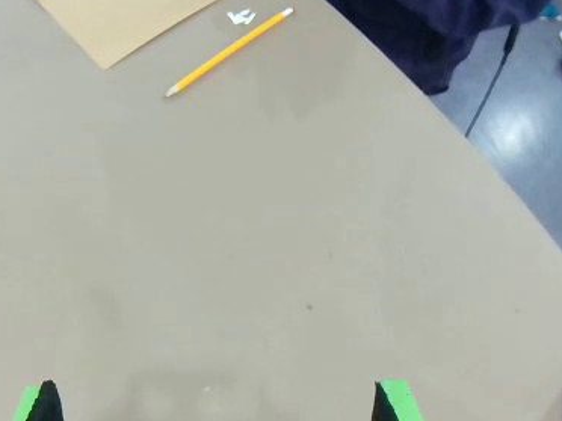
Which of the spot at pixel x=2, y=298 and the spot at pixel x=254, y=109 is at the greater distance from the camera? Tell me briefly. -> The farther one is the spot at pixel x=254, y=109.
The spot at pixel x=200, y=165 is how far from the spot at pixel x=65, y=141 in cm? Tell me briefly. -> It comes to 12.9 centimetres.
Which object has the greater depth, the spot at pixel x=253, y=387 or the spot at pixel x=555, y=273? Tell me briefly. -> The spot at pixel x=555, y=273 is farther.
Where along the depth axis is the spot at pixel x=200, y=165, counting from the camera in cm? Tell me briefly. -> Estimated at 49.7 centimetres.
